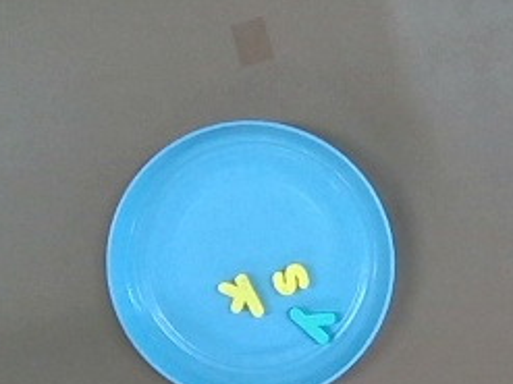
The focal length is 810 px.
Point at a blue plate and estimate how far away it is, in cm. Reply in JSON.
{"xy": [256, 198], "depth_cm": 56.6}
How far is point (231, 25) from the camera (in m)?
0.560
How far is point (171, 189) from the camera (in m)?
0.559
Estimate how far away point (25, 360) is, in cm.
58.1
